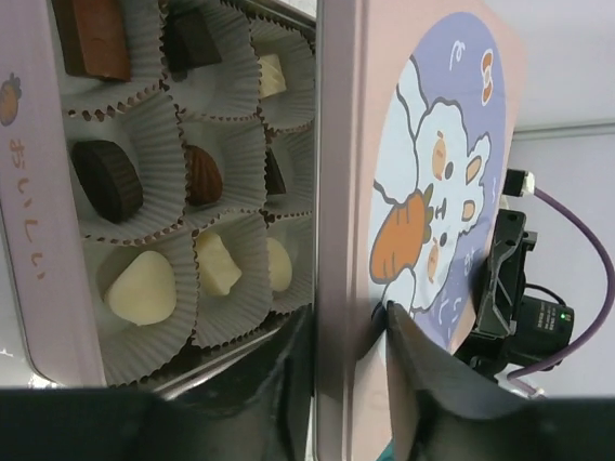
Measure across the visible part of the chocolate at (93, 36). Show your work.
Physical size ~ 2.6 cm
Opposite edges: (61, 42), (124, 32)
Size in the image = sqrt((124 - 61)**2 + (42 - 32)**2) = 64 px
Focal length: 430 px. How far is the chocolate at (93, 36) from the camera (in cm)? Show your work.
Depth = focal length * physical size / size in the image = 430 * 2.6 / 64 = 17.5 cm
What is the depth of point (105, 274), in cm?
19.9
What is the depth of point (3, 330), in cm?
17.3
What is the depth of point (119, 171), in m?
0.184
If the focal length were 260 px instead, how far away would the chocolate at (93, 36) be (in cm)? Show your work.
Depth = focal length * physical size / size in the image = 260 * 2.6 / 64 = 10.6 cm
